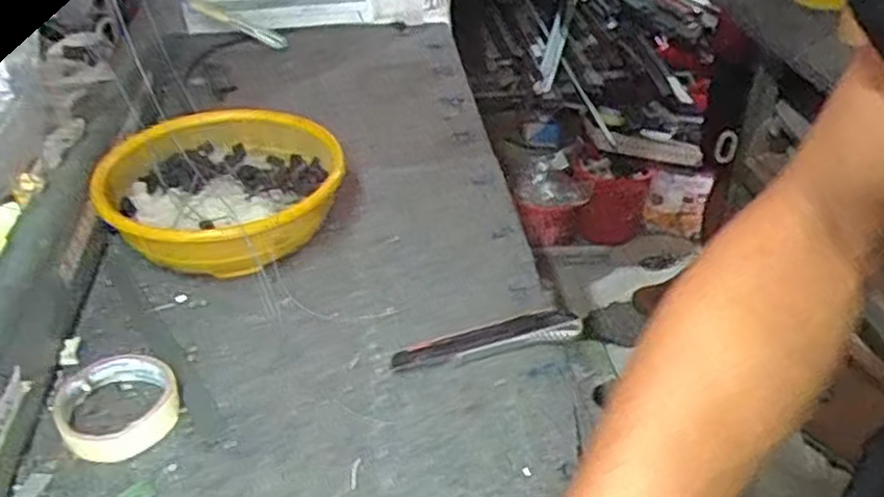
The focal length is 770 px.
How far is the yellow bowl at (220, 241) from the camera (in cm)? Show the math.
Opposite edges: (90, 202), (347, 167)
Real size ≈ 24.1 cm
Size in pixels = √((347 - 90)² + (202 - 167)²) = 259 px
Depth = focal length · real size / size in pixels = 770 · 24.1 / 259 = 71.6 cm
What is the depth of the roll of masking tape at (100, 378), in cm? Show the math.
Opposite edges: (51, 408), (180, 408)
Real size ≈ 9.3 cm
Size in pixels = 180 - 51 = 129 px
Depth = focal length · real size / size in pixels = 770 · 9.3 / 129 = 55.5 cm
